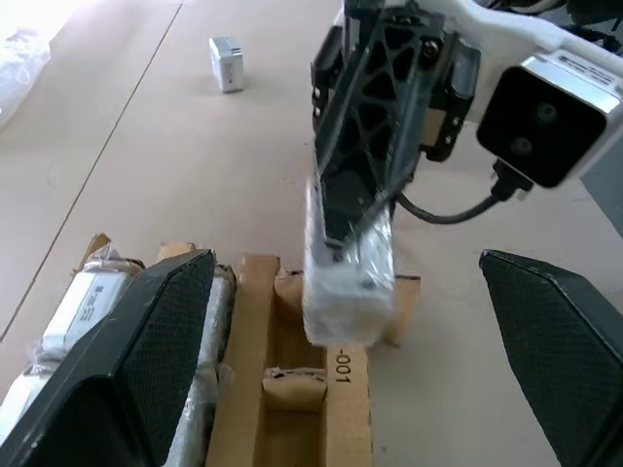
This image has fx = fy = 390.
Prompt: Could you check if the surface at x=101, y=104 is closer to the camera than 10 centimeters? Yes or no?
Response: No.

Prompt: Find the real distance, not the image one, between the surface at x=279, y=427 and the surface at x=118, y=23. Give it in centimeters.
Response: approx 46.6 centimeters

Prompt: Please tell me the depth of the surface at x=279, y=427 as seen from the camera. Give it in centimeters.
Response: The camera is 17.1 centimeters from the surface at x=279, y=427.

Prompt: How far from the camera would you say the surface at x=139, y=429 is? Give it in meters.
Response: I'd estimate 0.062 meters.

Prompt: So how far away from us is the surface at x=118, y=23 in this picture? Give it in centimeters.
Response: Depth: 43.0 centimeters.

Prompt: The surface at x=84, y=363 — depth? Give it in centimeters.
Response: 5.8 centimeters.

